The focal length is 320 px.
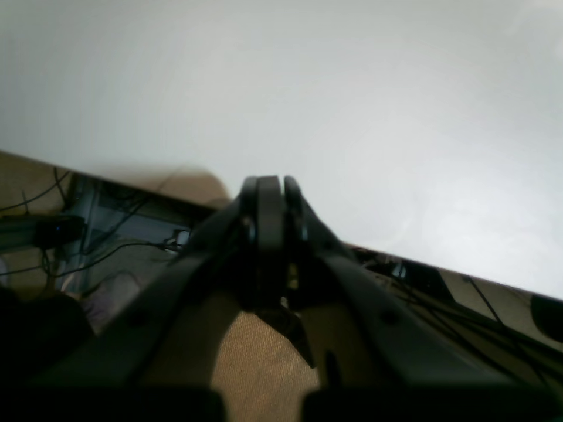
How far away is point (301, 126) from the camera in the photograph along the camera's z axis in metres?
0.143

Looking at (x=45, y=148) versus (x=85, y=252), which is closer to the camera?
(x=45, y=148)

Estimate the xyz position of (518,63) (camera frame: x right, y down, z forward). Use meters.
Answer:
(0.106, -0.067, 0.147)

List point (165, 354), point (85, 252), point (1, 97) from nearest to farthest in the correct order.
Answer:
point (165, 354)
point (1, 97)
point (85, 252)

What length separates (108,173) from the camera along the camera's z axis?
5.44 inches

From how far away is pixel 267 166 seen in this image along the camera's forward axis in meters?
0.142

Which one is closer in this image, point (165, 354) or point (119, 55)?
point (165, 354)

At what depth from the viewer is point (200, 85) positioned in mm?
140

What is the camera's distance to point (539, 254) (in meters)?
0.151

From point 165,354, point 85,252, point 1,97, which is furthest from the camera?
point 85,252

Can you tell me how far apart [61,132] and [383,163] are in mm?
144

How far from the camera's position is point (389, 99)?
14.5cm

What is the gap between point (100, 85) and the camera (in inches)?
5.40

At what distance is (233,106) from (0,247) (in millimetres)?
619

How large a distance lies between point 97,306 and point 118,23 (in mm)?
825

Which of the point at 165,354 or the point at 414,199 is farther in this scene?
the point at 414,199

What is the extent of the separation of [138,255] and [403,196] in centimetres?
78.8

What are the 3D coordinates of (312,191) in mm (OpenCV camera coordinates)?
(14, -9, 143)

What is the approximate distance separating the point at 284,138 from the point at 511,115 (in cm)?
10.4

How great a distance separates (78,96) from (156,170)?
4.7 cm

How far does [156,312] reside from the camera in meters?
0.063

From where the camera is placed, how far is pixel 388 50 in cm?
14.4

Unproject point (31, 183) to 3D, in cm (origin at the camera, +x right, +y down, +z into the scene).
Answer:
(-64.7, -7.1, 79.2)
